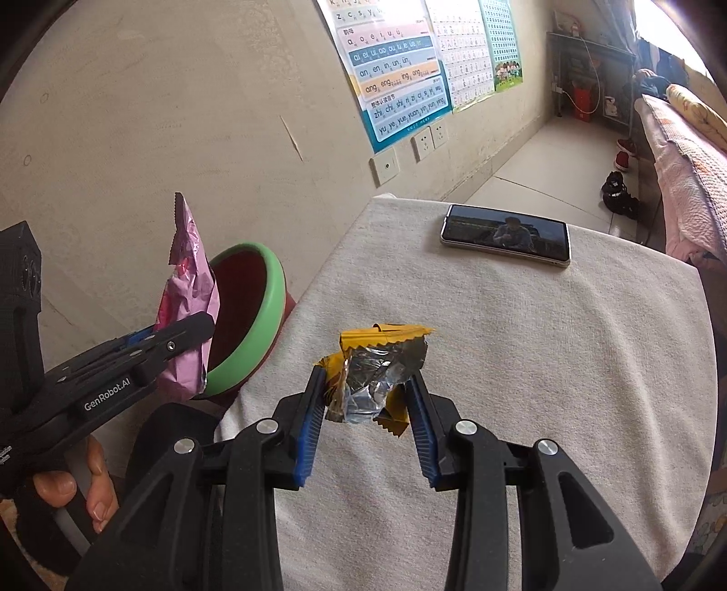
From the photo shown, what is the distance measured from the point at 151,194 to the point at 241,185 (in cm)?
18.4

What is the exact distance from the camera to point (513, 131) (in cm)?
109.2

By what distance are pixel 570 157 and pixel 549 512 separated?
1.729 meters

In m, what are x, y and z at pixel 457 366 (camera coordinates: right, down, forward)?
(0.083, 0.053, 0.236)

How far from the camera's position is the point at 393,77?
0.550m

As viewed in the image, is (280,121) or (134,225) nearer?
(134,225)

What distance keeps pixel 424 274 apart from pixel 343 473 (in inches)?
8.65

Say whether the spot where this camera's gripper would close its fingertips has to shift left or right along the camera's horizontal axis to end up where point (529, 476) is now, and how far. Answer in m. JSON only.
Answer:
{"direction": "right", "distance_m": 0.046}

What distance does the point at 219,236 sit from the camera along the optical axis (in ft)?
1.634

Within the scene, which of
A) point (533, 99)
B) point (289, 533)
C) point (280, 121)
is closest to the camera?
point (289, 533)

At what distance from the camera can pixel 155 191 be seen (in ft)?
1.184

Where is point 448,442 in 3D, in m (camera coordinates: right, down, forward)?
(0.025, 0.040, 0.072)

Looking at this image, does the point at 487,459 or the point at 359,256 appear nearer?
the point at 487,459

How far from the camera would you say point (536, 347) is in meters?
0.220

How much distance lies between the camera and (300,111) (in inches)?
18.46

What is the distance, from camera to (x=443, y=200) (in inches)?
37.19

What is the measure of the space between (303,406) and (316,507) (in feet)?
0.583

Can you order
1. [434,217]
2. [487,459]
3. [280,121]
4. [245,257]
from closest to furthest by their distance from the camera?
[487,459]
[434,217]
[245,257]
[280,121]

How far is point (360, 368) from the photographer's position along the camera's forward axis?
3.94 inches

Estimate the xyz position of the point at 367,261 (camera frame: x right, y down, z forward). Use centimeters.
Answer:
(0.4, -5.6, 34.4)

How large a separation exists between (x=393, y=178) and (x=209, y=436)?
756mm

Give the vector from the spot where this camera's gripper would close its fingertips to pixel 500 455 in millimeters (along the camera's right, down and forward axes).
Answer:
(36, 4, -68)

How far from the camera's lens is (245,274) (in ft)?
1.431

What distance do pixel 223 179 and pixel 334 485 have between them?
0.525 metres

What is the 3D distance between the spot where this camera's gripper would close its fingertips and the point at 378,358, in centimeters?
3.3

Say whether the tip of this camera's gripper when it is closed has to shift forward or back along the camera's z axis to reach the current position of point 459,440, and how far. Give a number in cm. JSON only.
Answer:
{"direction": "back", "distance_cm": 5.8}
